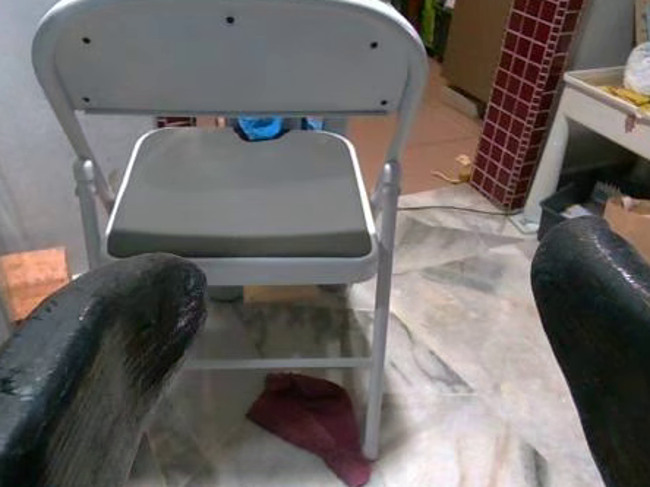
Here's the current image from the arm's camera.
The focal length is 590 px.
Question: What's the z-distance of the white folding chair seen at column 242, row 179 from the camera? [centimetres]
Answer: 91.0 centimetres.

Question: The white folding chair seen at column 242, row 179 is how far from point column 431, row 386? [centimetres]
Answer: 52.6 centimetres.

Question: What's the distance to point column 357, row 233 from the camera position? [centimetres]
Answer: 82.6 centimetres.

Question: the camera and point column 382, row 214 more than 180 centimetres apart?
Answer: No.

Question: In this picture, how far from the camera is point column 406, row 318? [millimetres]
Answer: 1254 millimetres.

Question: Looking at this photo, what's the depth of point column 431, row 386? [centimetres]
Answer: 110.5 centimetres.

